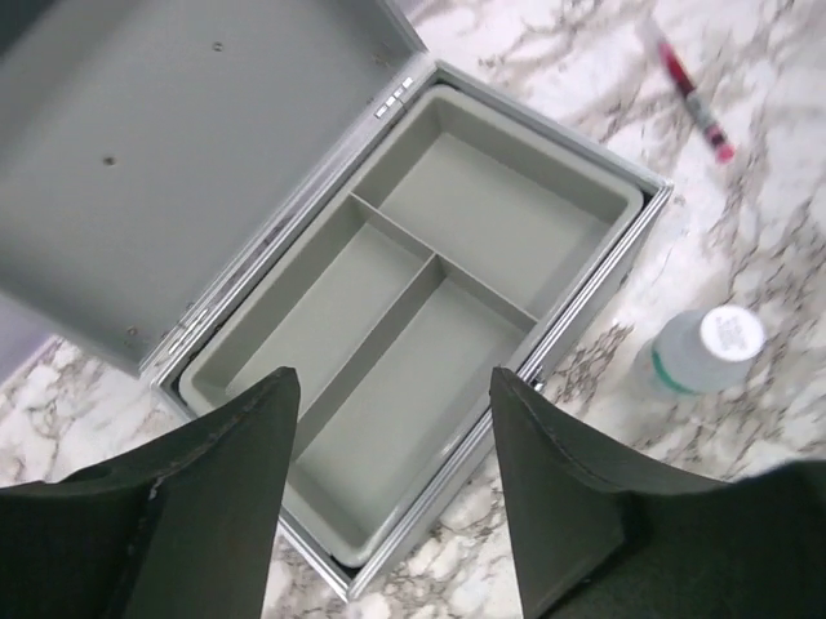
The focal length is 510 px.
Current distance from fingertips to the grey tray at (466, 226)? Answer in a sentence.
Right now, the grey tray at (466, 226) is 7.0 in from the gripper tips.
